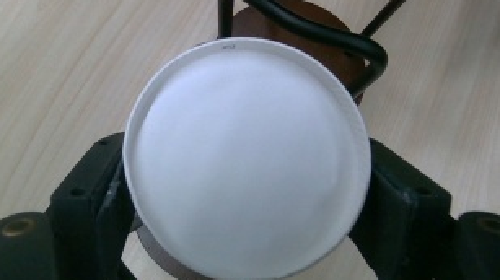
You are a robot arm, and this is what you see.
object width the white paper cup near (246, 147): 5 centimetres.
